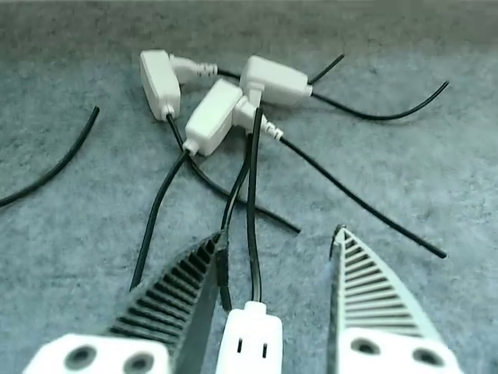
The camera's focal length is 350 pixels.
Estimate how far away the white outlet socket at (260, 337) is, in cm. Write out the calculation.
True size ≈ 2.9 cm
Edges: (222, 337), (282, 337)
Apparent size = 282 − 222 = 60 px
Depth = focal length × true size ÷ apparent size = 350 × 2.9 ÷ 60 = 16.9 cm
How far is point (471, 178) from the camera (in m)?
0.27
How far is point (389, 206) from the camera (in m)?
0.25
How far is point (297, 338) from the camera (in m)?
0.19
